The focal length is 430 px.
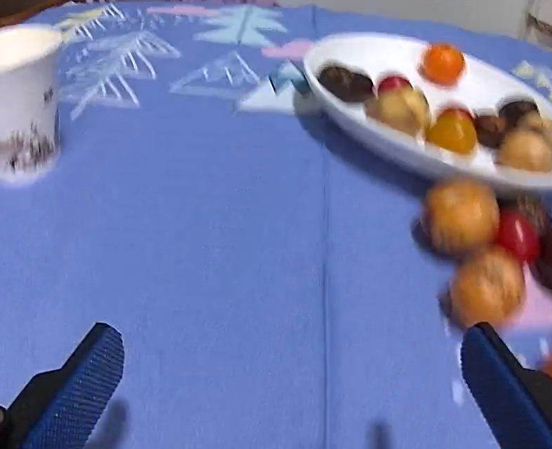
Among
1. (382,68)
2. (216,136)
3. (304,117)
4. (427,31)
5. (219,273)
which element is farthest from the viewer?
(427,31)

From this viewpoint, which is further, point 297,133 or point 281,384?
point 297,133

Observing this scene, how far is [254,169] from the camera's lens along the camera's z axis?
273 millimetres

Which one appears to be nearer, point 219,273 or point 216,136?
point 219,273

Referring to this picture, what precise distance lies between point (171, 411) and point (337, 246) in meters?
0.124

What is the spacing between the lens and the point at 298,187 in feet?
0.868

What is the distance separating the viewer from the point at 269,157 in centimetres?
28.6

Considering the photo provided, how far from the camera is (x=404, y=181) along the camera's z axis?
0.927ft

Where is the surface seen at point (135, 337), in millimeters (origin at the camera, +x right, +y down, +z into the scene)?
(-61, 49, 176)

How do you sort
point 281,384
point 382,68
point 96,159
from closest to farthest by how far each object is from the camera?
point 281,384 → point 96,159 → point 382,68

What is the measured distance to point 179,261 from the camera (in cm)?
21.1

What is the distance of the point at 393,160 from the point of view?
0.892 ft

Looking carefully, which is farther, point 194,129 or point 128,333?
point 194,129

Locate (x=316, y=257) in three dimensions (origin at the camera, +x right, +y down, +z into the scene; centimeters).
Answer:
(2.1, 1.7, 22.3)

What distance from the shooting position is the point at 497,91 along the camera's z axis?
0.395 metres

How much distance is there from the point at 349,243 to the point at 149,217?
111mm

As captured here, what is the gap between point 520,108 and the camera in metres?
0.326

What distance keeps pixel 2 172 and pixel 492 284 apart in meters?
0.286

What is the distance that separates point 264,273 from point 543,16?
5.419ft

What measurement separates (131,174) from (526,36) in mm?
1642

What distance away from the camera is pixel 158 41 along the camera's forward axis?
1.378 ft

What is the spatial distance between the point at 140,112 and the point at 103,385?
25.5cm

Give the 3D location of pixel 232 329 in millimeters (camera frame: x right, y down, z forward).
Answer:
(-19, 46, 186)
